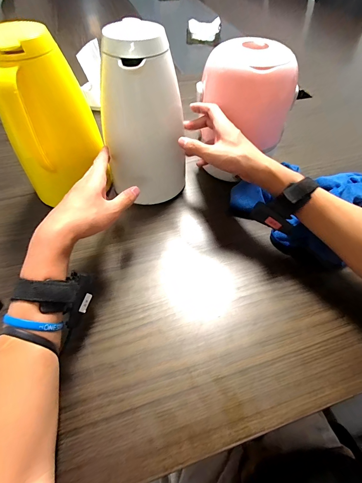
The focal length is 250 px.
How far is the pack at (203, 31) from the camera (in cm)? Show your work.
Edges: (186, 31), (221, 31)
Physical size ≈ 14.5 cm
Size in pixels = 221 - 186 = 35 px
Depth = focal length · physical size / size in pixels = 250 · 14.5 / 35 = 103.6 cm
